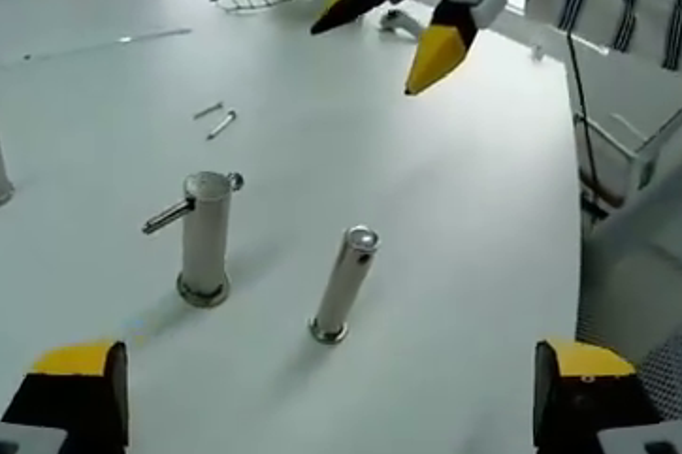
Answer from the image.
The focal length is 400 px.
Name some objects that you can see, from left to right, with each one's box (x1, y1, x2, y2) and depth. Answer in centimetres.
- small metal pin: [141, 198, 194, 235]; 14.4 cm
- silver metal cylinder: [177, 171, 241, 307]; 17.2 cm
- silver metal cylinder: [309, 226, 379, 345]; 14.7 cm

